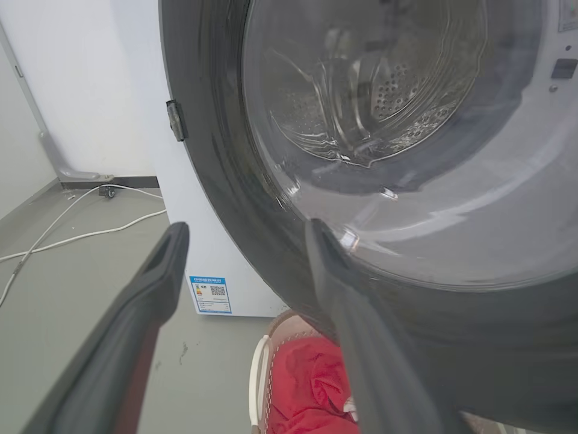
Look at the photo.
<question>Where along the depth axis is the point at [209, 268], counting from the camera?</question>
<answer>52.2 centimeters</answer>
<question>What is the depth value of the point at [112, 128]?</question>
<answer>96.5 centimeters</answer>
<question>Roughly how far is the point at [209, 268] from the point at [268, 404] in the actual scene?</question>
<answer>23.2 centimeters</answer>
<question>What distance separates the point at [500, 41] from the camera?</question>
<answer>33.6 centimeters</answer>
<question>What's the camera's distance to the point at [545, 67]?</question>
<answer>34.2 centimeters</answer>
